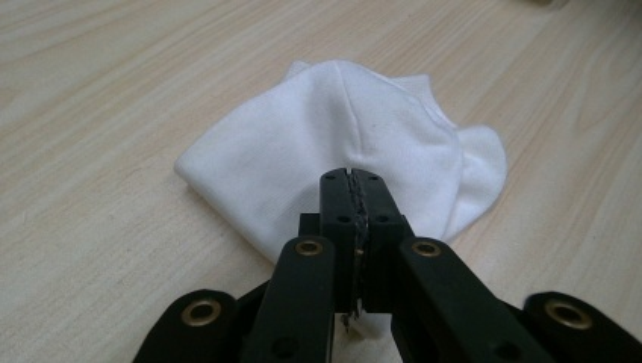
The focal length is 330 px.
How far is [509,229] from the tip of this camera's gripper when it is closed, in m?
0.063

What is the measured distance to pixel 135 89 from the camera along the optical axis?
131 millimetres

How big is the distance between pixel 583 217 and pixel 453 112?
0.217 feet

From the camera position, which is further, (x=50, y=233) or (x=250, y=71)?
(x=250, y=71)

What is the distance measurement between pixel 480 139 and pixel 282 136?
2.88 inches

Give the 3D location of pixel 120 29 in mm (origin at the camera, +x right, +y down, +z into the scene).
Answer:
(-89, -68, 145)

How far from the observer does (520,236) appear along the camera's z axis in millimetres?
122

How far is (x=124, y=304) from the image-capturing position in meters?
0.097

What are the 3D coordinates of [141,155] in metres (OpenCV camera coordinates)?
(-0.065, -0.010, 0.119)

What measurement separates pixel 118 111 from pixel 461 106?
0.143m

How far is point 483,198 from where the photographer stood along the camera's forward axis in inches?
4.85

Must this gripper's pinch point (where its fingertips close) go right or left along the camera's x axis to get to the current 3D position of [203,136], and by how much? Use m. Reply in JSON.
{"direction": "left", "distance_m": 0.044}

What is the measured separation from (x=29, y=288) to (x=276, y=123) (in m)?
0.087

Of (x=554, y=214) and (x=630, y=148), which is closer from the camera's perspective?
(x=554, y=214)

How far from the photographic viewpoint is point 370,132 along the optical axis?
0.314 ft

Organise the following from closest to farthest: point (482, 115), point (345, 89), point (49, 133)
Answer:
point (345, 89) < point (49, 133) < point (482, 115)

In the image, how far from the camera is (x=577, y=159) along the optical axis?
14.3cm

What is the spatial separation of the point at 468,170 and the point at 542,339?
0.217ft

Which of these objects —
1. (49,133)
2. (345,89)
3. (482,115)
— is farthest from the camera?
(482,115)

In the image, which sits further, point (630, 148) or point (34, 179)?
point (630, 148)

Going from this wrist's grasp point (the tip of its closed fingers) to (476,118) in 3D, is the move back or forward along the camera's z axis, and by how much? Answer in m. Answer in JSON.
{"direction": "forward", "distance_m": 0.033}

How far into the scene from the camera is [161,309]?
98mm

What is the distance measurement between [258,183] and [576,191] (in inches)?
5.12

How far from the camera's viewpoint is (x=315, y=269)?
0.061m

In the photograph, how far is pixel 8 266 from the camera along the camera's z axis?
0.321 feet

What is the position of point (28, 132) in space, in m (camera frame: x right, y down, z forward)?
(-0.106, -0.018, 0.118)

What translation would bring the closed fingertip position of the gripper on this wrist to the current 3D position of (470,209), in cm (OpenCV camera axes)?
(4.5, 0.3, 0.8)
